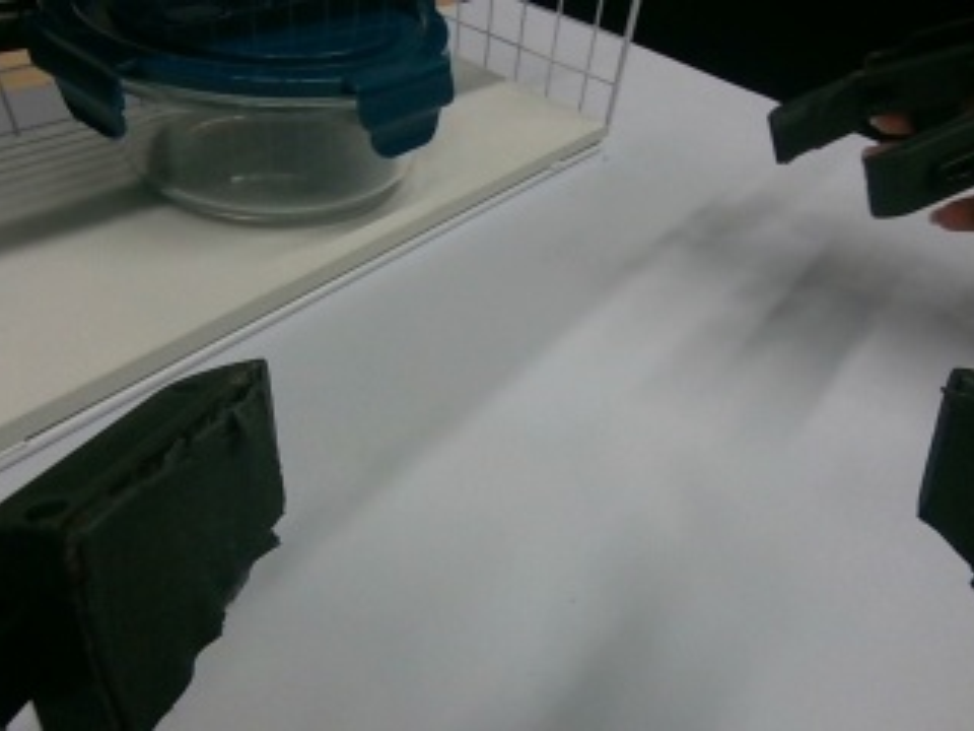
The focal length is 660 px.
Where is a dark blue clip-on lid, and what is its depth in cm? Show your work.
Position in the image: (266, 50)
Edges: (56, 77), (448, 77)
Span in the image = 448 - 56 = 392 px
Actual span ≈ 13.5 cm
Depth = focal length * actual span / span in the image = 660 * 13.5 / 392 = 22.7 cm
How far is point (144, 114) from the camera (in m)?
0.242
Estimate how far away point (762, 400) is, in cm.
26.7
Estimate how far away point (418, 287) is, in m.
0.282
